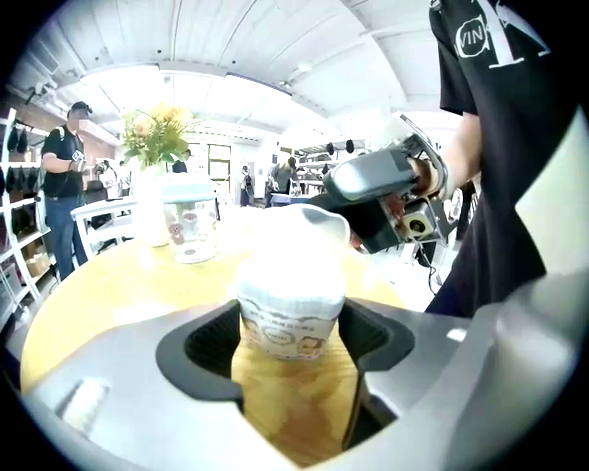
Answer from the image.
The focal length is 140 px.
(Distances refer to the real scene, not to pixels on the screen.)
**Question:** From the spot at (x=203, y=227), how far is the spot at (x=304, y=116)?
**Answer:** Roughly 4.38 m.

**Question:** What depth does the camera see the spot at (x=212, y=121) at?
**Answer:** Maybe 3.04 m.

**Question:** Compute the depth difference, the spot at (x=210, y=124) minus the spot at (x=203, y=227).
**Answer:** The spot at (x=210, y=124) sits 3.11 m further back.

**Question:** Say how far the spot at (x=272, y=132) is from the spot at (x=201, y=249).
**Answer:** It comes to 5.24 m.

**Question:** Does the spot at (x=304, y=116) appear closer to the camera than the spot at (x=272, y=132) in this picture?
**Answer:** yes

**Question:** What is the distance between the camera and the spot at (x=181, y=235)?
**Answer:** Close to 0.19 m.

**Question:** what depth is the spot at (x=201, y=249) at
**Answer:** Approximately 0.22 m.

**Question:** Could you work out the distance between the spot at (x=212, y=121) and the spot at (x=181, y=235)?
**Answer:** Straight line: 4.79 m.

